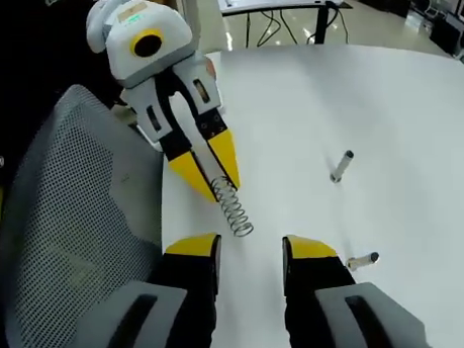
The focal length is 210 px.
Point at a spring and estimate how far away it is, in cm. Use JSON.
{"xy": [223, 189], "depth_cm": 16.9}
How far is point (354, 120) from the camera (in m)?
0.342
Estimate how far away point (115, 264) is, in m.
0.184
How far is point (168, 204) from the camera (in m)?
0.264
